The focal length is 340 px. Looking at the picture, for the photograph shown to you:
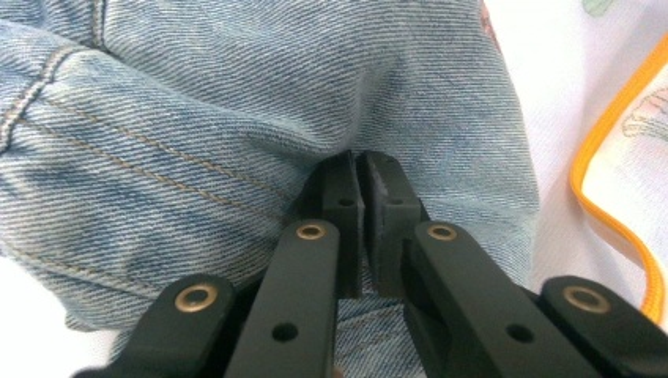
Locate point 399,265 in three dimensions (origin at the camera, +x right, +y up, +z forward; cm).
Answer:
(1.6, -1.8, 8.2)

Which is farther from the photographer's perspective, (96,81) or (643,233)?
(643,233)

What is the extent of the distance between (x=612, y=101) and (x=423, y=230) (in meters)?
0.124

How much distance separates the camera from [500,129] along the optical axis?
98 millimetres

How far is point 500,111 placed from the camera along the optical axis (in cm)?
9.8

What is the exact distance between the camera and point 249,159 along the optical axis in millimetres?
75

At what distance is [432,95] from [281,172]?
47 mm

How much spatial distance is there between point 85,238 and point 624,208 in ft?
0.537

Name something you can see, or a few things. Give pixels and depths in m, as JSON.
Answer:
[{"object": "denim", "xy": [221, 103], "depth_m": 0.080}]

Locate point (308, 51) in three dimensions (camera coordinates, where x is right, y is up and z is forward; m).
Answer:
(-0.006, 0.033, 0.082)

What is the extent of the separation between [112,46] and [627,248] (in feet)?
0.549

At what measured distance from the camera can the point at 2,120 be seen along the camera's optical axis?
0.063m

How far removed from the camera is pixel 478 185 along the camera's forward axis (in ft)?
0.324

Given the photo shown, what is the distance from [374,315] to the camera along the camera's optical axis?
0.286ft

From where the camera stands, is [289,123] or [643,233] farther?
[643,233]

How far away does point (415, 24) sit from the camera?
0.278ft

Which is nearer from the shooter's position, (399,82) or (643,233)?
(399,82)

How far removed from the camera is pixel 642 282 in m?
0.117
